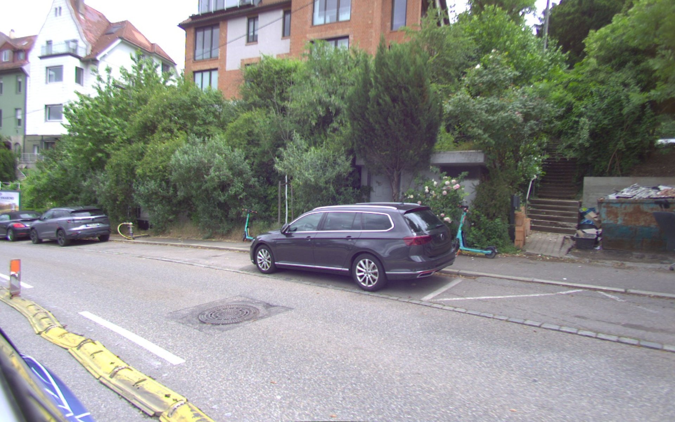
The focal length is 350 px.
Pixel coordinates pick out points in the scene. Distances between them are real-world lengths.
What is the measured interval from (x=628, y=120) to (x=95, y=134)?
916 inches

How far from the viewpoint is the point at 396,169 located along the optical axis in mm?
9728

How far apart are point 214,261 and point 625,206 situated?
1019 centimetres

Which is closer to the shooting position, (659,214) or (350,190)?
(659,214)

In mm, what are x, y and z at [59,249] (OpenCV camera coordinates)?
(-11081, 1565, 14277)

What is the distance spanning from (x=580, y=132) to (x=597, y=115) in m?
1.14

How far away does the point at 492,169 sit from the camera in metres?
9.79

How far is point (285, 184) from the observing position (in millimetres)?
14274

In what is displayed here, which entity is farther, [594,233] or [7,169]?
[7,169]

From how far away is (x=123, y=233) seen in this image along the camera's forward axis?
1854cm

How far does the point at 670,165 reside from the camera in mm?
12664

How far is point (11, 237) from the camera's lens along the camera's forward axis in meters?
17.4

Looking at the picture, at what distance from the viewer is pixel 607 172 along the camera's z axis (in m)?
12.7

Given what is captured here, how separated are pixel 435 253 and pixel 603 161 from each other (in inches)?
426

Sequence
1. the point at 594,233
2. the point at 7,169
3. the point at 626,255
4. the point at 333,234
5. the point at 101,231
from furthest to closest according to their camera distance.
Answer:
the point at 7,169 → the point at 101,231 → the point at 594,233 → the point at 626,255 → the point at 333,234

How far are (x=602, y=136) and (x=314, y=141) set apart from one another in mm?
10209

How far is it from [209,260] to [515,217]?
8.58 meters

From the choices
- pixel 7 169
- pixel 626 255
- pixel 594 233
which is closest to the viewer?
pixel 626 255

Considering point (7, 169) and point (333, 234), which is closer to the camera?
point (333, 234)

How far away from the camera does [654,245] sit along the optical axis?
818 cm

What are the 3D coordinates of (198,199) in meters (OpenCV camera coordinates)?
(-5.42, -0.42, 14.23)

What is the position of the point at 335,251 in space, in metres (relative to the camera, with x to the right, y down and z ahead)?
(0.05, 0.76, 6.54)

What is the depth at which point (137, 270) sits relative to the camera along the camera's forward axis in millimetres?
8962
